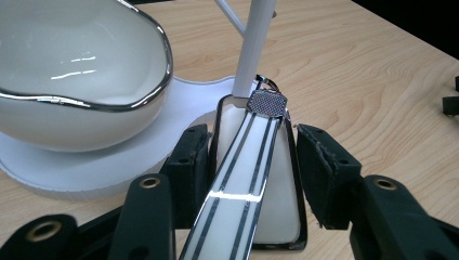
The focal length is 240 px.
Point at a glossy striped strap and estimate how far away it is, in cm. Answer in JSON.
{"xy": [220, 238], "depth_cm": 6.0}
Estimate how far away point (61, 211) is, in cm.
17.8
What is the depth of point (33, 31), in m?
0.188
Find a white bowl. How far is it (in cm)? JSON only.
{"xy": [87, 55], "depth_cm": 21.1}
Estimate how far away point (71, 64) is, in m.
0.207
